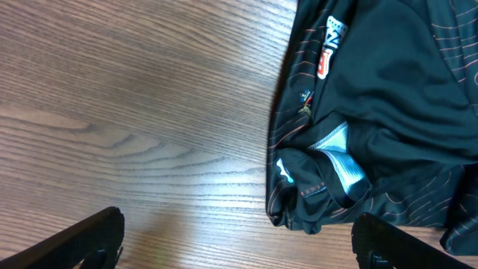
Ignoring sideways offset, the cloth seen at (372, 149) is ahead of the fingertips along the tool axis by 14cm.
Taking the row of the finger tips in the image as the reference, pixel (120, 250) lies below it.
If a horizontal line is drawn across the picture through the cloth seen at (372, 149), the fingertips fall below it.
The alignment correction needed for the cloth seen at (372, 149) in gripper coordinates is 13cm to the right and 5cm down.
